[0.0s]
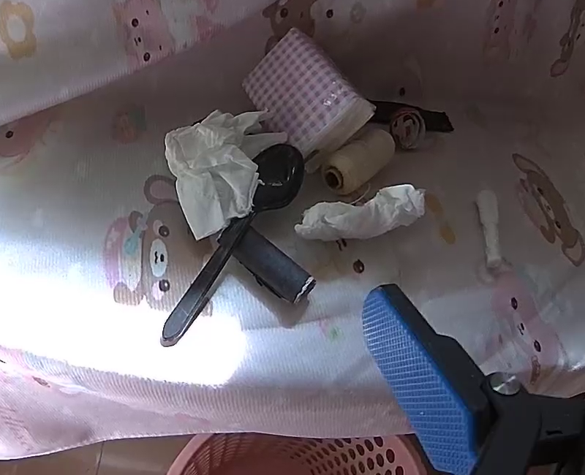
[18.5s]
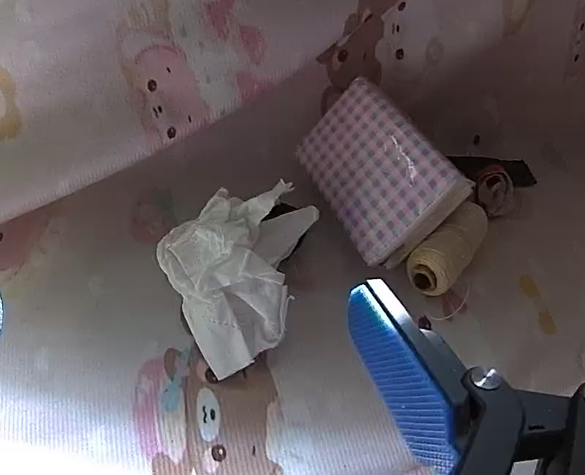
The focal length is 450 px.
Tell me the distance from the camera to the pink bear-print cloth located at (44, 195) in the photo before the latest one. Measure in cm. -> It's 20.7 cm away.
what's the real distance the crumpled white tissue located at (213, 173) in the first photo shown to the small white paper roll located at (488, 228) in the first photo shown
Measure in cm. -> About 17.3 cm, straight-line.
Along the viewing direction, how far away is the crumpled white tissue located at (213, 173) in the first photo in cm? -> Looks like 21.9 cm.
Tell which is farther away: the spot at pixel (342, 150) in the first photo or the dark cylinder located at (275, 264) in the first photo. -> That's the spot at pixel (342, 150) in the first photo.
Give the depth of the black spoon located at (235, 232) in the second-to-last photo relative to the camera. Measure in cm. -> About 21.1 cm from the camera.
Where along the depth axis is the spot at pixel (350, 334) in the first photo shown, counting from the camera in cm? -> It's roughly 20.7 cm from the lens.
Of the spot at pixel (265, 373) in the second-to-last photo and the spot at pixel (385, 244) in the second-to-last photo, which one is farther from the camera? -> It would be the spot at pixel (385, 244) in the second-to-last photo.
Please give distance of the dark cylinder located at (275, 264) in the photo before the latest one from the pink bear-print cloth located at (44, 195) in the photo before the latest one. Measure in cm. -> About 12.4 cm, straight-line.
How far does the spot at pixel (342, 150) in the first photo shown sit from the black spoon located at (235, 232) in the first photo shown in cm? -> Straight line: 7.9 cm.
